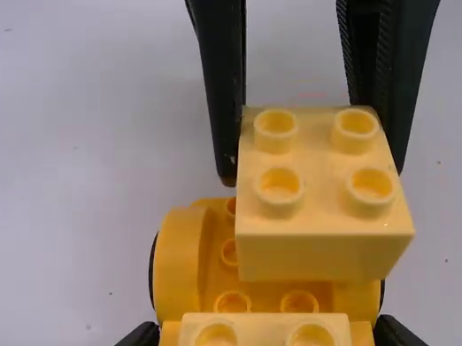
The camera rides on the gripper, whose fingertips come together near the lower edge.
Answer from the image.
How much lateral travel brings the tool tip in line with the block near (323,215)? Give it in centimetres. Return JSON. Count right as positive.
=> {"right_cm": 1.0}
